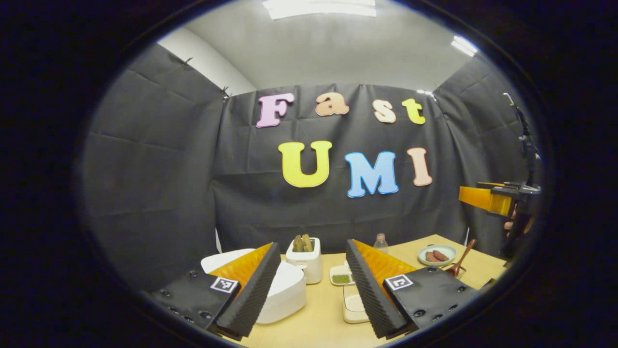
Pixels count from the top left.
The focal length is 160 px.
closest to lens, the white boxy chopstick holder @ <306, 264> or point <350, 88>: The white boxy chopstick holder @ <306, 264>
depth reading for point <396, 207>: 90.5 cm
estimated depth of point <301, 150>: 99.6 cm
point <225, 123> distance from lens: 110.1 cm
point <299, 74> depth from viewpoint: 218.5 cm
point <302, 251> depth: 58.4 cm
